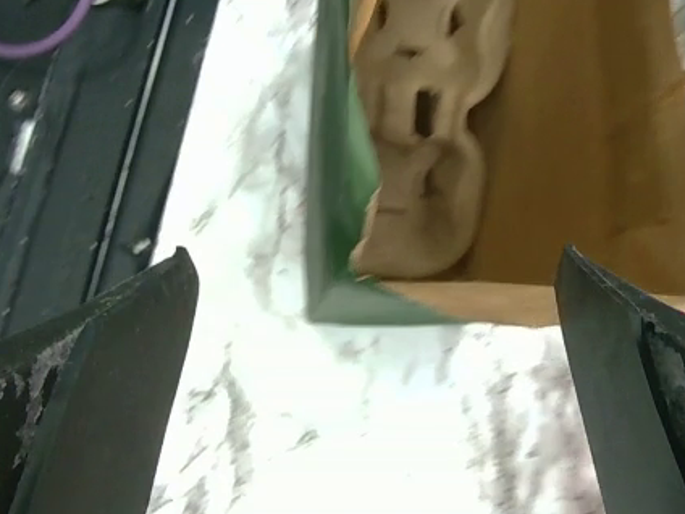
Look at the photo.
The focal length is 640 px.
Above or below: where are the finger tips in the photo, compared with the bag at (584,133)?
Below

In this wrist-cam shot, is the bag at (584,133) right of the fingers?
Yes

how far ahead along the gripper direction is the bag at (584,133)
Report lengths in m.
Approximately 0.110 metres

